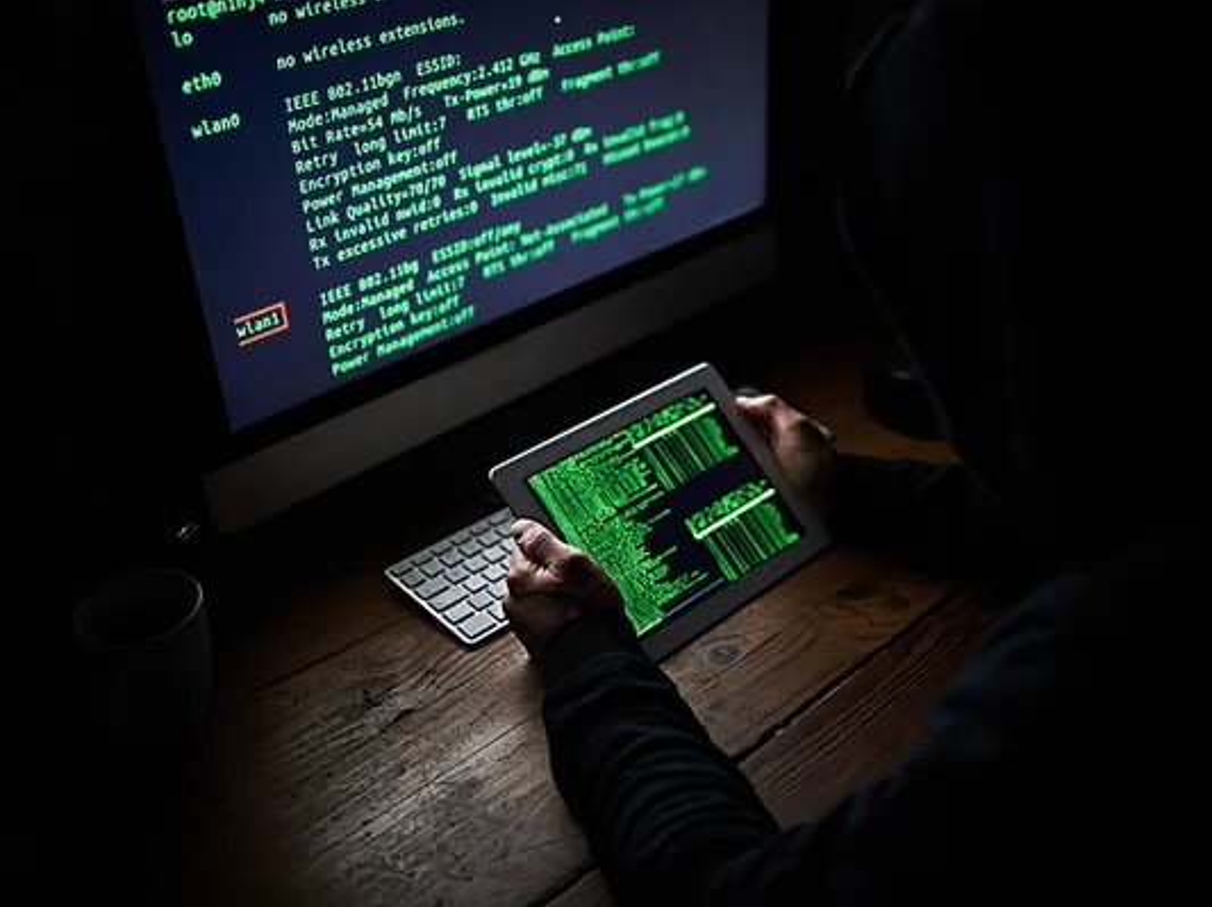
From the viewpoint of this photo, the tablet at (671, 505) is 6 ft away.
